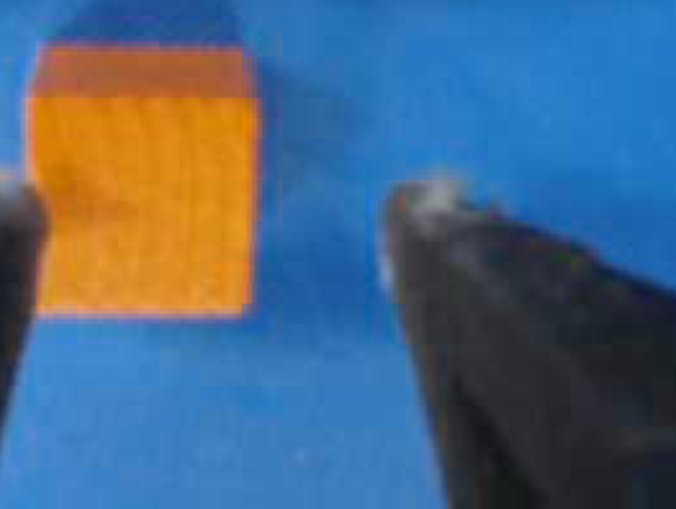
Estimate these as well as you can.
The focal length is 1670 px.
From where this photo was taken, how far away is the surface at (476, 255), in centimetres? Roughly 13.0 centimetres.
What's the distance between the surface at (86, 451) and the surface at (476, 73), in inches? My estimate is 2.7 inches.
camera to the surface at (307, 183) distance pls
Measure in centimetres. Its depth is about 20.6 centimetres.
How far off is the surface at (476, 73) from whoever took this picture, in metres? I'd estimate 0.204 metres.
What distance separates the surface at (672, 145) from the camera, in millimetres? Approximately 210 millimetres.
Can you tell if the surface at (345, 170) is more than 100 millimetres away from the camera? Yes.
